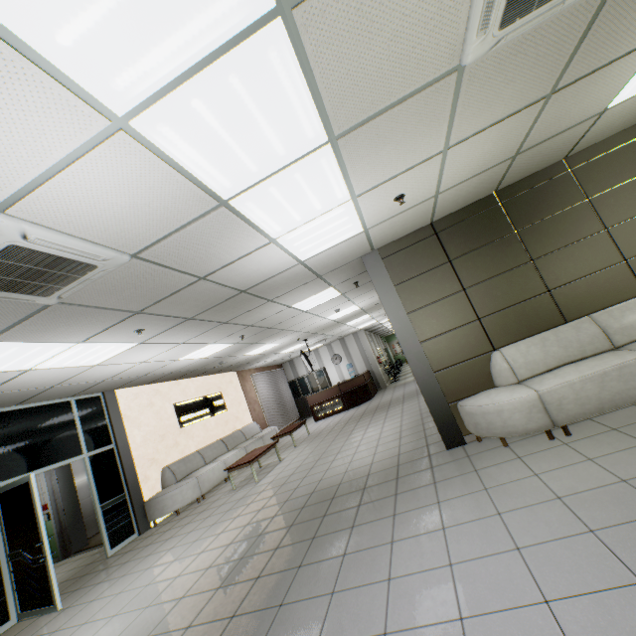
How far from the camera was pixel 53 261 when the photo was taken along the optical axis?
244cm

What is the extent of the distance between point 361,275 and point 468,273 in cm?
217

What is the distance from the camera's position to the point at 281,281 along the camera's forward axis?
197 inches

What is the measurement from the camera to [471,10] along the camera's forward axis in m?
1.84

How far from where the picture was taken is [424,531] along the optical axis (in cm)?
298

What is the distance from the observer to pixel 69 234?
2.32 metres

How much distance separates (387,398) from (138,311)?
10327mm

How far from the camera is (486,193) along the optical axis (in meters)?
4.77

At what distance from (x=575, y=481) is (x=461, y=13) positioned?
3659mm

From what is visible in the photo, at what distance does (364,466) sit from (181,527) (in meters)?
3.93

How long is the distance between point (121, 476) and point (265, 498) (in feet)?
12.0

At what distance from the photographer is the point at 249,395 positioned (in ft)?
44.8

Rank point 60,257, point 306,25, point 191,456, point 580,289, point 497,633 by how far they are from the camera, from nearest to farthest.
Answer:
point 306,25 → point 497,633 → point 60,257 → point 580,289 → point 191,456

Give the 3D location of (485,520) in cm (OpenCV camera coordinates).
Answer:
(147, 177, 279)

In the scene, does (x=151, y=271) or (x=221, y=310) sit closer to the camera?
(x=151, y=271)

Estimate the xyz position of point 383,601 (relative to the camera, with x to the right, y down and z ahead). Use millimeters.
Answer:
(478, 2084, 2336)

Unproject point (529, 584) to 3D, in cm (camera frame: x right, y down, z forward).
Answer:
(133, 167, 200)

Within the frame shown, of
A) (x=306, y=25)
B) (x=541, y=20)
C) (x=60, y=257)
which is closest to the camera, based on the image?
(x=306, y=25)

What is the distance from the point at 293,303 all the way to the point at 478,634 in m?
5.38

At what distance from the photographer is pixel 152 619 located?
3354 millimetres

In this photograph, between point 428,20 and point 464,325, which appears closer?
point 428,20

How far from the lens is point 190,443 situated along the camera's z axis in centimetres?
940
